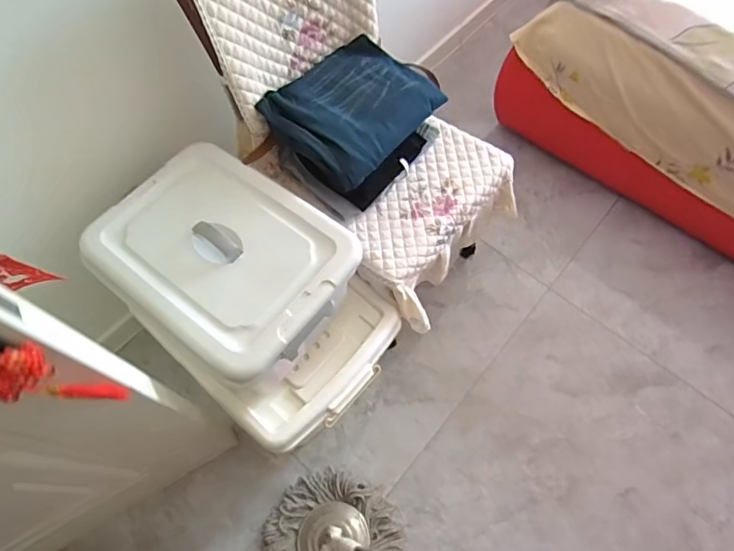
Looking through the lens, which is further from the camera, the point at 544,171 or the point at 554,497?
the point at 544,171

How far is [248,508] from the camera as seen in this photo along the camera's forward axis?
1226 millimetres

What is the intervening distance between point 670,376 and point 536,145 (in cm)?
76.8

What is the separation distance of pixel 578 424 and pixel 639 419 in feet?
0.500

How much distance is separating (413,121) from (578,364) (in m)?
0.796

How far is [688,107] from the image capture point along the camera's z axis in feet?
3.930

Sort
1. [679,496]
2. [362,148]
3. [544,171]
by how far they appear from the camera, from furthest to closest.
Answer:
[544,171], [679,496], [362,148]

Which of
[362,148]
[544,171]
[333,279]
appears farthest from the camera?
[544,171]

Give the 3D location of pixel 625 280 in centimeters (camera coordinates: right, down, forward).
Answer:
(74.8, 1.4, 145.1)

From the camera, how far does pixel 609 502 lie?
3.891 ft

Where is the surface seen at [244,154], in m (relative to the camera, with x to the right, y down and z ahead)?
(-0.250, -0.247, 1.021)

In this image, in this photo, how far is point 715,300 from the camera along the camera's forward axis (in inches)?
55.03

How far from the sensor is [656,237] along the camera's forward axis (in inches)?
58.10

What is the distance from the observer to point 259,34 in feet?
2.907

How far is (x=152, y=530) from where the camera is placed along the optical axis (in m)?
1.153

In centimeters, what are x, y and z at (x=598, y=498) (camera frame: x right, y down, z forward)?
(54.9, 53.0, 119.0)

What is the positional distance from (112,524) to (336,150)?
3.420ft

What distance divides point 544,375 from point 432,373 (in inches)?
11.56

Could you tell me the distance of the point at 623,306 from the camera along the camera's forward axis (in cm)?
141.8

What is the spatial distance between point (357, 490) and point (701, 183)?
116.2 centimetres

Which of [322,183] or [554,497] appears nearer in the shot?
[322,183]

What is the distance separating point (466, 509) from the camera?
118.6cm

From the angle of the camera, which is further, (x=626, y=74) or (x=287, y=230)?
(x=626, y=74)
